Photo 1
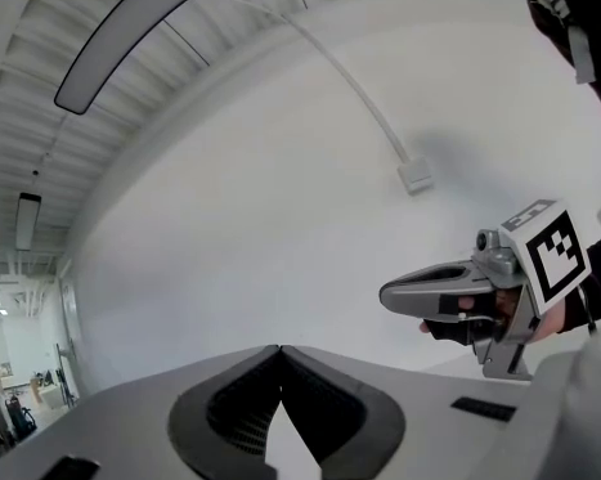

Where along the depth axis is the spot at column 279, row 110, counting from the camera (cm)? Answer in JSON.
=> {"value_cm": 73.8}
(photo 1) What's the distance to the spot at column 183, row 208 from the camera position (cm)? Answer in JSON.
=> {"value_cm": 84.6}
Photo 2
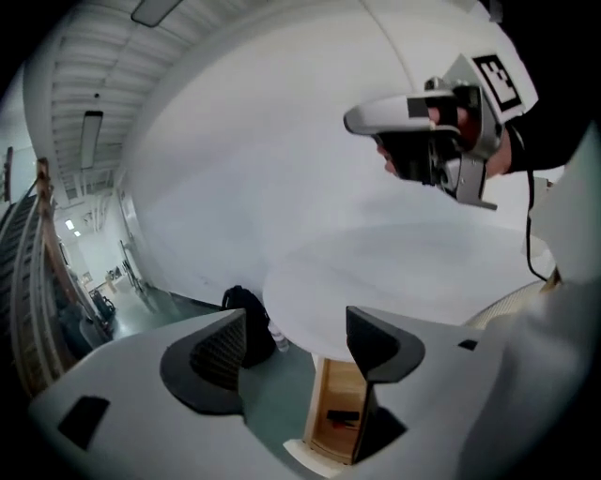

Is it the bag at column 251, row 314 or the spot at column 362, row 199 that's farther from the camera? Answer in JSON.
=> {"value": "bag at column 251, row 314"}
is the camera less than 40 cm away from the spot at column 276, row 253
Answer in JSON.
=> {"value": false}
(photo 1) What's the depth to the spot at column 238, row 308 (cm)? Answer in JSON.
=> {"value_cm": 70.3}
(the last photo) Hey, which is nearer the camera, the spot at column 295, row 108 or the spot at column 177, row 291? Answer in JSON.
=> {"value": "spot at column 295, row 108"}
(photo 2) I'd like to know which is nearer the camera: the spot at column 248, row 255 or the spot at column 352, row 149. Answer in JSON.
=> {"value": "spot at column 352, row 149"}
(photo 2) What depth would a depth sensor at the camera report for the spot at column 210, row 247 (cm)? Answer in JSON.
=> {"value_cm": 104.5}
